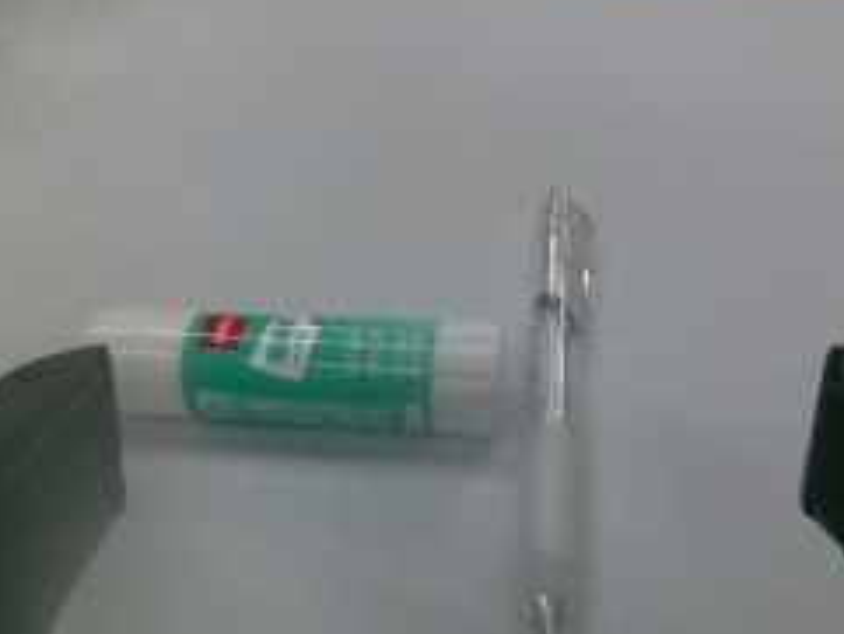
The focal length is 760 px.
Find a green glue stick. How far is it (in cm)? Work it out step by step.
Location: (358, 373)
Endpoints: (291, 423), (296, 315)
Span in the image = sqrt((296 - 291)^2 + (423 - 315)^2) = 108 px
Physical span ≈ 2.4 cm
Depth = focal length * physical span / span in the image = 760 * 2.4 / 108 = 16.9 cm
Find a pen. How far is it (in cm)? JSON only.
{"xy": [558, 313], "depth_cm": 19.9}
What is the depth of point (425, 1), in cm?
36.9
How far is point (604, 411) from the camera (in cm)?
17.5
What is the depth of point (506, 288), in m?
0.21
